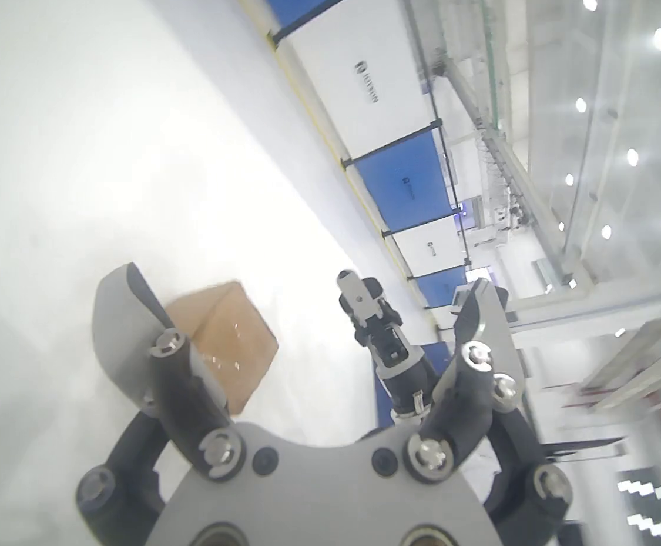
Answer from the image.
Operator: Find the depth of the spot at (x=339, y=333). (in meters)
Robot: 0.615 meters
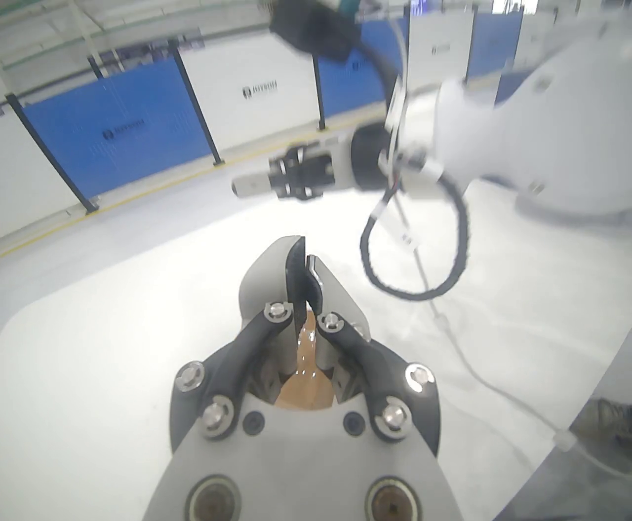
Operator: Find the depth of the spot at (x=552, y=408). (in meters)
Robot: 0.199 meters
